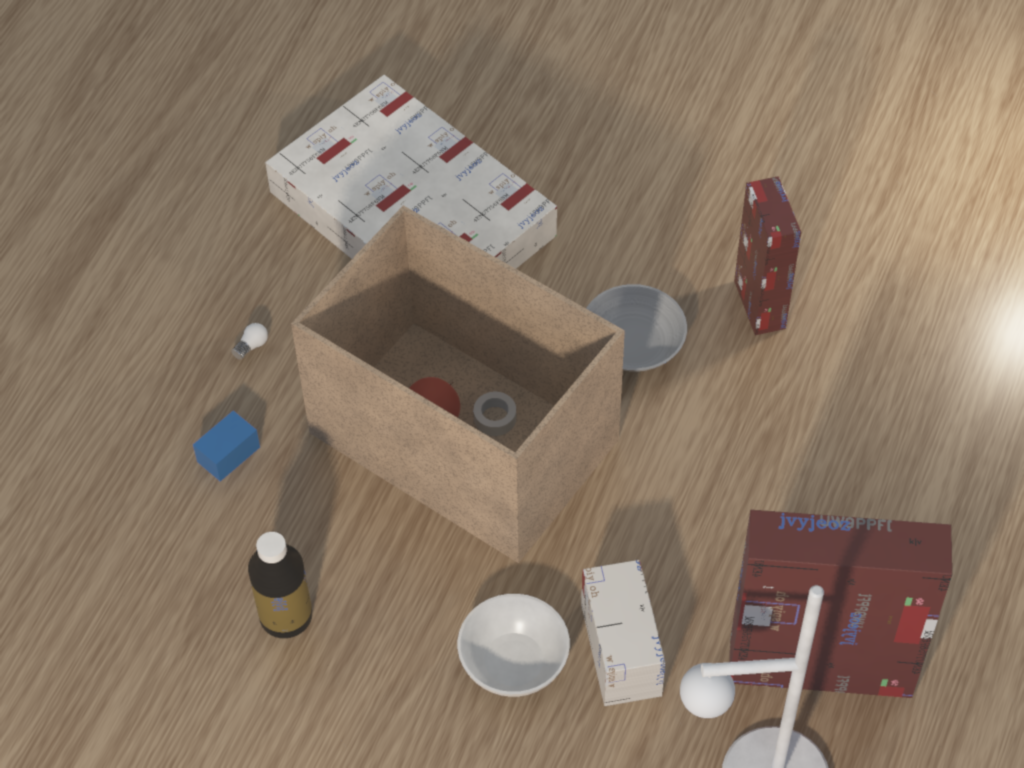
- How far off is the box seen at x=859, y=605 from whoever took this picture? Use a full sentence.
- In this image, the depth of the box seen at x=859, y=605 is roughly 7.0 feet.
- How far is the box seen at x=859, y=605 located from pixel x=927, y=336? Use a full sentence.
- The direct distance between the box seen at x=859, y=605 and pixel x=927, y=336 works out to 1.7 feet.
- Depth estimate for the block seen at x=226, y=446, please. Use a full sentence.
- From the lens, the block seen at x=226, y=446 is about 8.0 feet away.
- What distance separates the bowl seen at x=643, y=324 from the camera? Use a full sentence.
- Looking through the camera, the bowl seen at x=643, y=324 is about 8.5 feet away.
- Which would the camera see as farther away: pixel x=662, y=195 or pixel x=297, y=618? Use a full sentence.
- Of pixel x=662, y=195 and pixel x=297, y=618, the more remote from the camera is pixel x=662, y=195.
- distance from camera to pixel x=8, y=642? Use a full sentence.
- In camera coordinates, pixel x=8, y=642 has a depth of 7.7 feet.
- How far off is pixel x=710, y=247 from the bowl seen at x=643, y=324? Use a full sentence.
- A string stretched from the bowl seen at x=643, y=324 to pixel x=710, y=247 would measure 0.5 feet.
